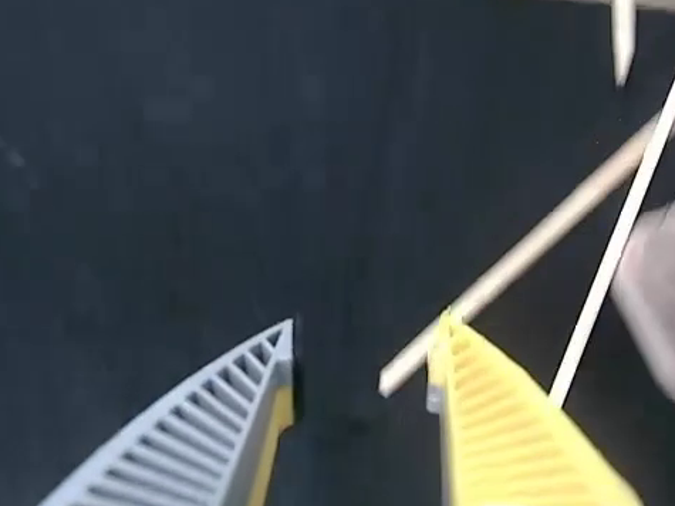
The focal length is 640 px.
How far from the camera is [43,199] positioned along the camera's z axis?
0.282m

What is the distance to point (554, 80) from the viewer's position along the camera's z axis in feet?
0.903

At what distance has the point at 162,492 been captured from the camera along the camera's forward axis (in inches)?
3.37

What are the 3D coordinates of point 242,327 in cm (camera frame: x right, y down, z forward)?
(-3.9, 3.0, 26.3)

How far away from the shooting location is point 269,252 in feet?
0.882

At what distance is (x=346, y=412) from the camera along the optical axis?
252 mm

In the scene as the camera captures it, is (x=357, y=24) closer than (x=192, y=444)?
No

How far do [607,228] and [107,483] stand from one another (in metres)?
0.225

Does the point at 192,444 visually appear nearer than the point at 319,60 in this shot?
Yes

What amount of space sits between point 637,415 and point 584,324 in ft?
0.121

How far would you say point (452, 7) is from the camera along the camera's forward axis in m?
0.288

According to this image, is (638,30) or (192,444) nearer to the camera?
(192,444)

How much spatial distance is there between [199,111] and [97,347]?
11.0 centimetres

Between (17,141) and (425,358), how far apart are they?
8.04 inches

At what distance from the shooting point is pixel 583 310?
253 millimetres

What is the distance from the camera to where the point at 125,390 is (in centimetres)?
26.0

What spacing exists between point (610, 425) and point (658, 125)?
0.404ft

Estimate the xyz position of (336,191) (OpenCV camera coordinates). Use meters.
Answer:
(-0.001, -0.026, 0.273)

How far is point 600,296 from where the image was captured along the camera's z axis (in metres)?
0.253

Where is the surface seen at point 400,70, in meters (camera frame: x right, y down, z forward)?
(0.028, -0.081, 0.283)

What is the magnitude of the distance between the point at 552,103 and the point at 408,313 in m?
0.109
